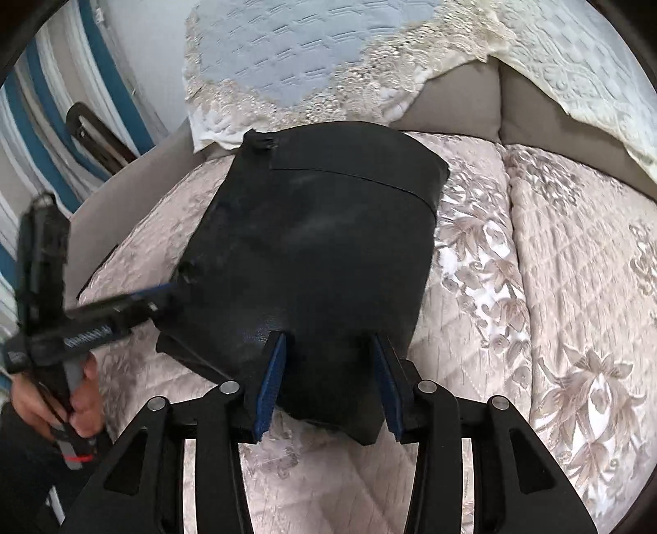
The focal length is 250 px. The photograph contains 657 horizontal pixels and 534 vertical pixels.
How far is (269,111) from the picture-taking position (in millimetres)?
410

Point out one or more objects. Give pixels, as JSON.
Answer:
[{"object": "blue-and-white striped curtain", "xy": [45, 123]}]

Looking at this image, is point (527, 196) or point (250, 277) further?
point (527, 196)

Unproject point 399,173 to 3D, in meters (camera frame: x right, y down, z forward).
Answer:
(0.055, -0.077, 0.177)

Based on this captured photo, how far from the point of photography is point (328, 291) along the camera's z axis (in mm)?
135

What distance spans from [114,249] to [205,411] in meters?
0.563

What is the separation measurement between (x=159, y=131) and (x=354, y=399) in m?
1.617

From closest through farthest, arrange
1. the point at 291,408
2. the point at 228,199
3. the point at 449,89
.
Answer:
the point at 291,408, the point at 228,199, the point at 449,89

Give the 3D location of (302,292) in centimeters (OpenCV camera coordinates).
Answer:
(-1.3, 0.9, 13.8)

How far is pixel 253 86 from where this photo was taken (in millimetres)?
396

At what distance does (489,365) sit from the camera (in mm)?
135

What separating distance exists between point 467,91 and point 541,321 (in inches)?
13.86

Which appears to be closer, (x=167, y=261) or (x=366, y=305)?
(x=366, y=305)

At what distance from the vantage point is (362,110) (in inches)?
13.53

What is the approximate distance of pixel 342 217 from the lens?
0.514ft

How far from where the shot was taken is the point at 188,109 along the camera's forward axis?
50.9cm

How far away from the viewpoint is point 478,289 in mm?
172

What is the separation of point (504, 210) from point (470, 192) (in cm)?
4.4
